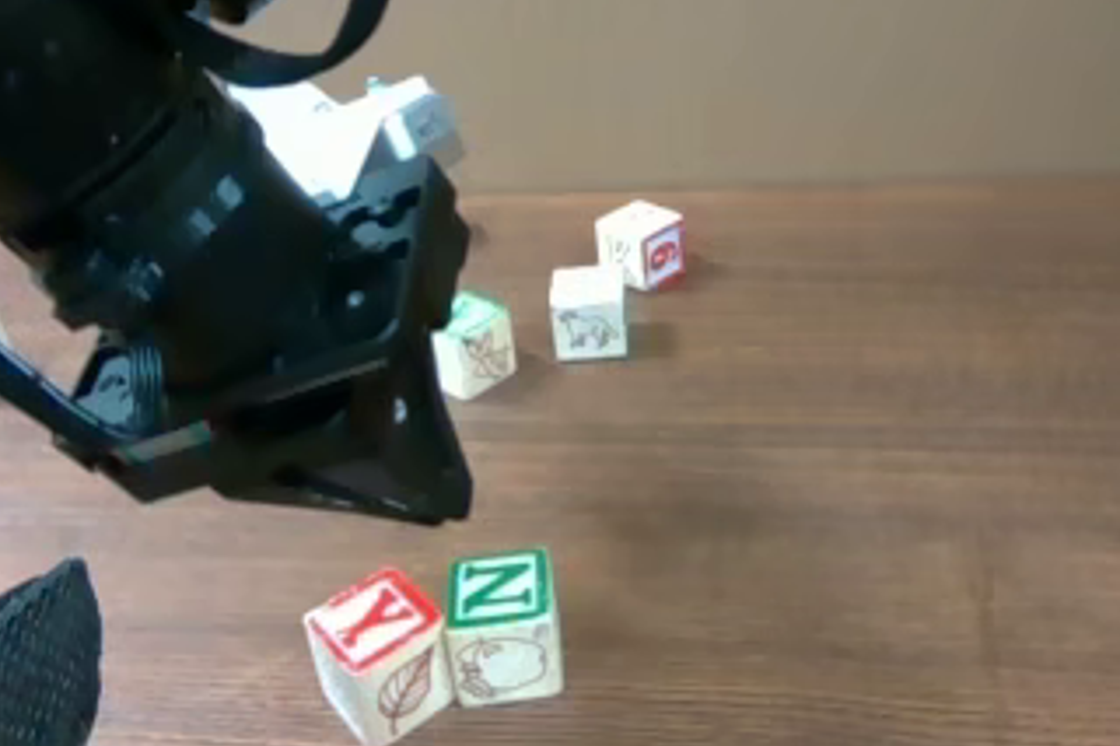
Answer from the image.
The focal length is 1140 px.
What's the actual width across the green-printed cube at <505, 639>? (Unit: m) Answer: around 0.032 meters
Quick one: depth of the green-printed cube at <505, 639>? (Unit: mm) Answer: around 318 millimeters
